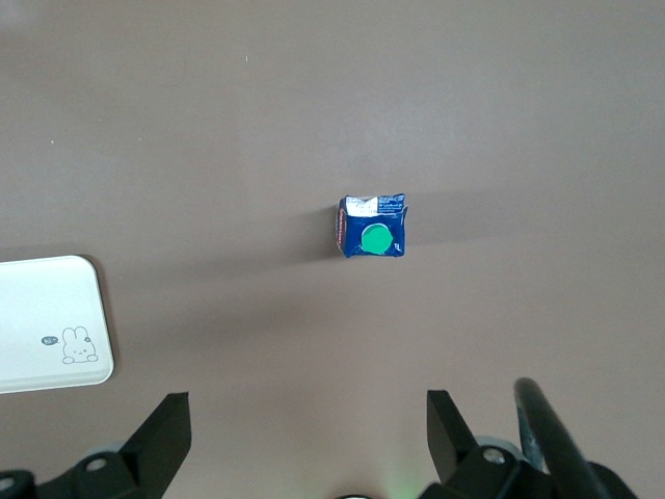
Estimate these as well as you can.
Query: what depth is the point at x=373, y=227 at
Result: 16.6 inches
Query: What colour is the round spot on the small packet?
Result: The round spot is green.
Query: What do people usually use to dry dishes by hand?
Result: A tea towel
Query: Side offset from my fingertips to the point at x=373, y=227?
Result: Right 2.1 inches
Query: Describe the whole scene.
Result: A small, shiny packet sits on a plain, smooth surface, with soft shadows on both sides of it. Part of a pale, flat object with rounded corners and a small bunny drawing shows at the left edge. Dark gripper parts reach in from the bottom of the view.
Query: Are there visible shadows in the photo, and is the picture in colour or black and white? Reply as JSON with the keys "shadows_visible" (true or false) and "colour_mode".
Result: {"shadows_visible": true, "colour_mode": "colour"}
